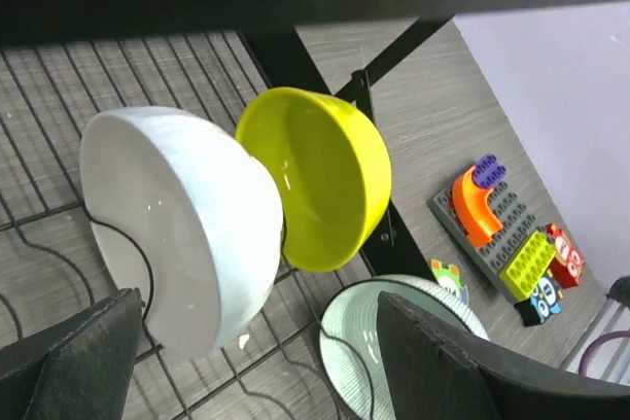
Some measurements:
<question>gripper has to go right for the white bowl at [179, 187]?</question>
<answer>No</answer>
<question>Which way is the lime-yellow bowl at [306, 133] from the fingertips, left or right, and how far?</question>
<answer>Right by 2.8cm</answer>
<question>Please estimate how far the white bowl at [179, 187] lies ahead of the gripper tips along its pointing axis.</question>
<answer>About 4.1cm</answer>
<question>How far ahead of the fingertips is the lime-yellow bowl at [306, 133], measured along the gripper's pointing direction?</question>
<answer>About 14.8cm</answer>
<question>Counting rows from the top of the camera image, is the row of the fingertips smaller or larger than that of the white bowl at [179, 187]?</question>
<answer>Larger</answer>
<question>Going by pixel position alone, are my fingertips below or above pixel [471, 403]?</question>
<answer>Above</answer>
